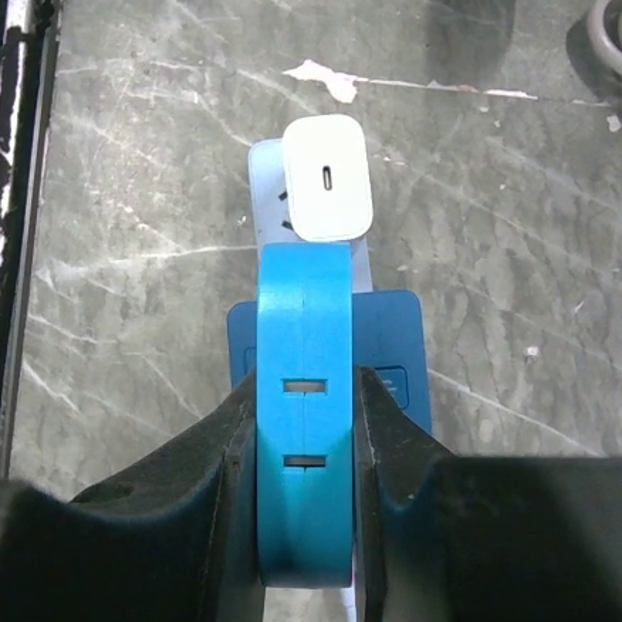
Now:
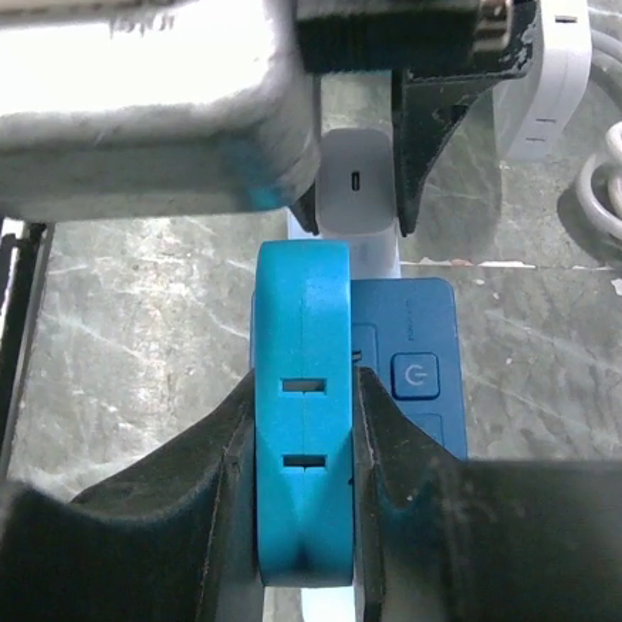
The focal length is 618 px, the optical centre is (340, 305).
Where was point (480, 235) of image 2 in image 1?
[489, 62]
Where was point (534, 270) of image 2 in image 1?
[536, 101]
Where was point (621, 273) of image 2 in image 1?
[617, 110]
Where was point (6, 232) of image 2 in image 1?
[11, 23]
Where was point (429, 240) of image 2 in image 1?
[439, 64]
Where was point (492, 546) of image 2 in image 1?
on the gripper
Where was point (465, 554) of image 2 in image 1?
on the gripper
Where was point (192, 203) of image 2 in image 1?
moved
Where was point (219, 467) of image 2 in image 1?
on the gripper
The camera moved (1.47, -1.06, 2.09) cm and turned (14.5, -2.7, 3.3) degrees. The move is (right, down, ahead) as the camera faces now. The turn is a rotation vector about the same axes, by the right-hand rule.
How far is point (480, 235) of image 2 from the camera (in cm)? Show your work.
Same point in image 1: (489, 62)
Lens distortion: small
Corrected for the turn = (489, 62) rotated by (-14.5, 2.7, -3.3) degrees = (500, 219)
Disparity in x = 500 − 480 = 20 px
Pixels from centre = 500 − 340 = 160 px
Depth = (focal length × move right − pixels from centre × move ahead) / disparity = (618 × 1.47 − 160 × 2.09) / 20 = (908.46 − 334.4) / 20 = 574.06 / 20 = 28.7 cm
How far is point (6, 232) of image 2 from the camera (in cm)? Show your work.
Same point in image 1: (11, 23)
Lens distortion: small
Corrected for the turn = (11, 23) rotated by (-14.5, 2.7, -3.3) degrees = (60, 216)
Disparity in x = 60 − 6 = 54 px
Pixels from centre = 60 − 340 = -280 px
Depth = (focal length × move right − pixels from centre × move ahead) / disparity = (618 × 1.47 − (-280) × 2.09) / 54 = (908.46 − (-585.2)) / 54 = 1493.66 / 54 = 27.7 cm
